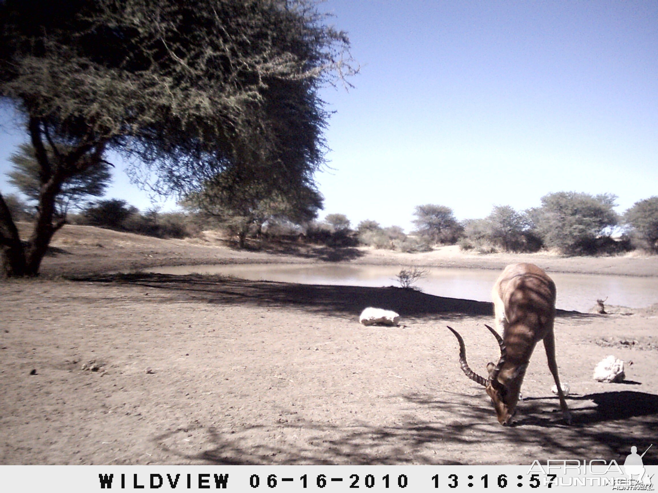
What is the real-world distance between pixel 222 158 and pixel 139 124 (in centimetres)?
219

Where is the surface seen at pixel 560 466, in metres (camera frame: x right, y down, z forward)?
(1.61, 1.53, 2.94)

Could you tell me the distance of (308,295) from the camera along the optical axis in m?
11.4

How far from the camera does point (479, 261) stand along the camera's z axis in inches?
838

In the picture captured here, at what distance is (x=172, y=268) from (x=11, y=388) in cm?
1486

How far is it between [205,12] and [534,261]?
50.4ft

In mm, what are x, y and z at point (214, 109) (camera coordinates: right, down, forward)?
(-2375, -2842, 8742)

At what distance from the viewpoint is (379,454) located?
10.2 ft

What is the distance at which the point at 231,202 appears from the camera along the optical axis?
1338cm

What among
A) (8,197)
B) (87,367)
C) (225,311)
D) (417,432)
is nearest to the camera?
(417,432)

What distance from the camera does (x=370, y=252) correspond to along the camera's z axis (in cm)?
2953

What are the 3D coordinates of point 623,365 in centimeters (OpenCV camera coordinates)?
(395, 159, 566)

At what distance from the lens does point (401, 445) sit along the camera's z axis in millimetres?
3254

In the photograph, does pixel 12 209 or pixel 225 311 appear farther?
pixel 12 209

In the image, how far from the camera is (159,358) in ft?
16.6

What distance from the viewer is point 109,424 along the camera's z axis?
3.33 meters

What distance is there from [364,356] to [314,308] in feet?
12.3

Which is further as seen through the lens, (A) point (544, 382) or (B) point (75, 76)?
(B) point (75, 76)

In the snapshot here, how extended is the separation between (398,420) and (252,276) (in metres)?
14.6

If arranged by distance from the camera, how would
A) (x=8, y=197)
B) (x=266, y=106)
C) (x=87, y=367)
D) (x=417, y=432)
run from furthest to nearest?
(x=8, y=197) > (x=266, y=106) > (x=87, y=367) > (x=417, y=432)

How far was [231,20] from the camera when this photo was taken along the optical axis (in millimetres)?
9375

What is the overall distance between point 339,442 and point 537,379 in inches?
128

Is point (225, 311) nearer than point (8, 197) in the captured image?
Yes
